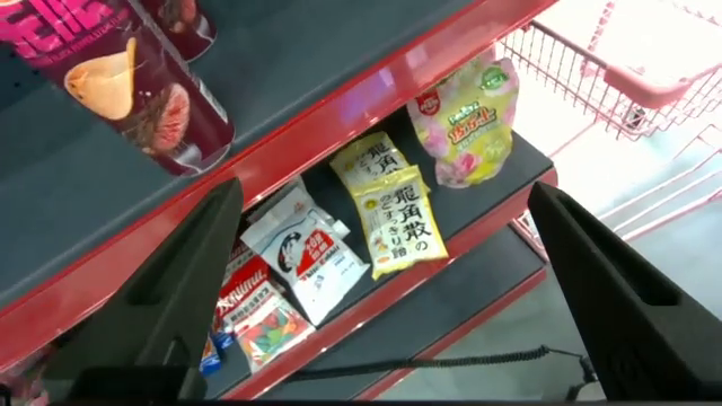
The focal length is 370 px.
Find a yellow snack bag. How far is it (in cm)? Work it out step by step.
Pixel: (401, 220)
Opposite edges: (365, 231), (432, 210)
Span in pixels = sqrt((432 - 365)**2 + (231 - 210)**2) = 70 px
Real span ~ 12.3 cm
Distance = focal length * real span / span in pixels = 370 * 12.3 / 70 = 65.0 cm
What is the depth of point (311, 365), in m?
0.992
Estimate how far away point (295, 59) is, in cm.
30.3
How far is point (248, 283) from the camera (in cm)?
64.8
